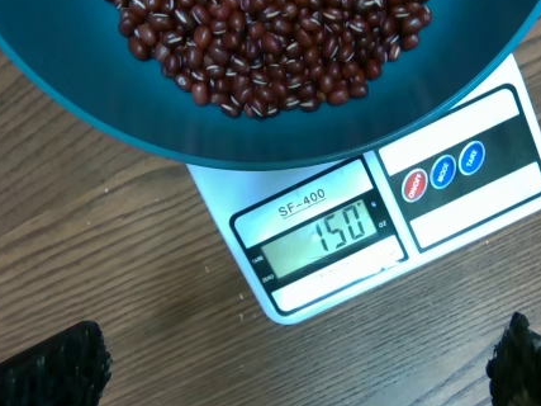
Looking through the camera, point (328, 324) is about 0.214 m away.
From the lens, point (70, 166) is about 0.220 m away.
Measured from the camera, the closer of point (509, 185) and point (145, 239) is point (509, 185).
